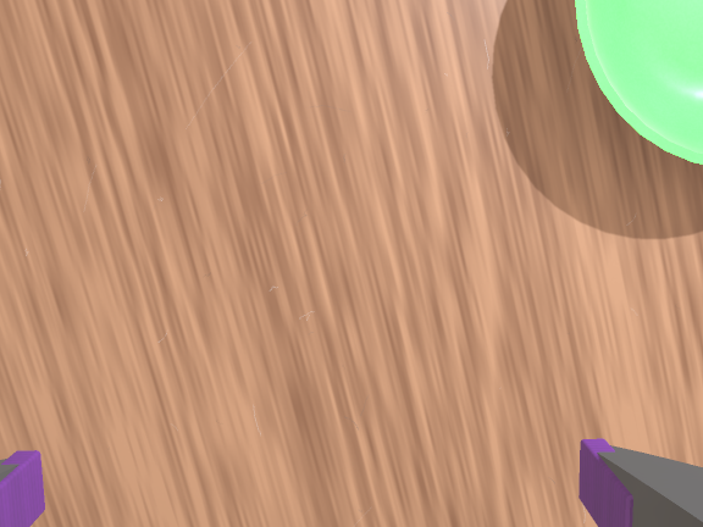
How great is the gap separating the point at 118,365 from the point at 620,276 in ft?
0.572

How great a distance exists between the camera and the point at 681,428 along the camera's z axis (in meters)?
0.254

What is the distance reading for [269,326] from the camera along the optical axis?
0.244m

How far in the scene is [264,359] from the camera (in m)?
0.246

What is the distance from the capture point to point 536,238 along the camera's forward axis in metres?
0.243

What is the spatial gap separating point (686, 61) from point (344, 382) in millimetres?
155

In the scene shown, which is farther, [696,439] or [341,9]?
[696,439]

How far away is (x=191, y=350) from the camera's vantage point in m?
0.245

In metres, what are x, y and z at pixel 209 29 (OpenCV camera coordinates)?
(-0.045, -0.075, 0.231)

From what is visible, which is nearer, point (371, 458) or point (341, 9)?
point (341, 9)

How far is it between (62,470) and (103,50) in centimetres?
14.2

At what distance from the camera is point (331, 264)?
24.2cm

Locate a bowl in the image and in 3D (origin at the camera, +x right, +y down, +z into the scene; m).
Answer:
(674, 59), at (0.105, -0.066, 0.232)

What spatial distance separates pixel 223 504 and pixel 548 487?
0.379 feet

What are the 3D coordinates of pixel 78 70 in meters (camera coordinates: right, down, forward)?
(-0.087, -0.062, 0.231)

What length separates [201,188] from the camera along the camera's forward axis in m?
0.237

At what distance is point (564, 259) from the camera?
0.244m
